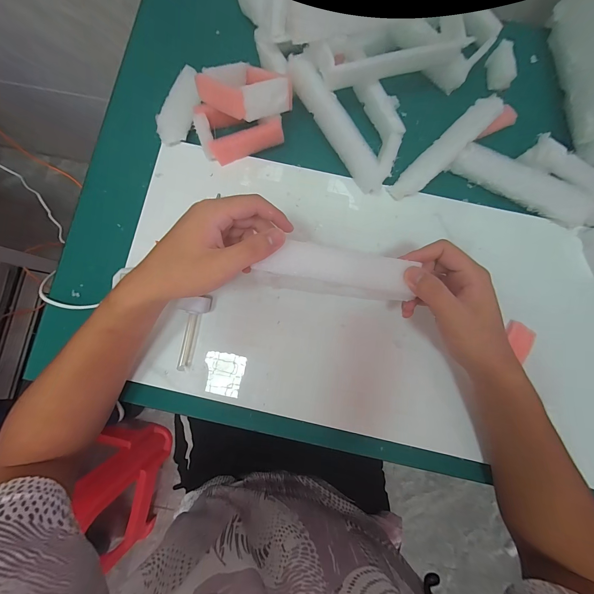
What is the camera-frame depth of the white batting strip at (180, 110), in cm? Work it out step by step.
Edge pixels: (196, 71), (161, 142)
Actual span parallel to the image plane ≈ 9.9 cm
Span in pixels = √((196 - 161)² + (142 - 71)²) = 79 px
Focal length ≈ 270 px
Distance from the camera = focal length × actual span / span in pixels = 270 × 9.9 / 79 = 33.8 cm
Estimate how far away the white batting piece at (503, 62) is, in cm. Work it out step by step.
Edge pixels: (501, 40), (506, 89)
Actual span parallel to the image plane ≈ 6.4 cm
Span in pixels = √((506 - 501)² + (89 - 40)²) = 49 px
Distance from the camera = focal length × actual span / span in pixels = 270 × 6.4 / 49 = 35.3 cm
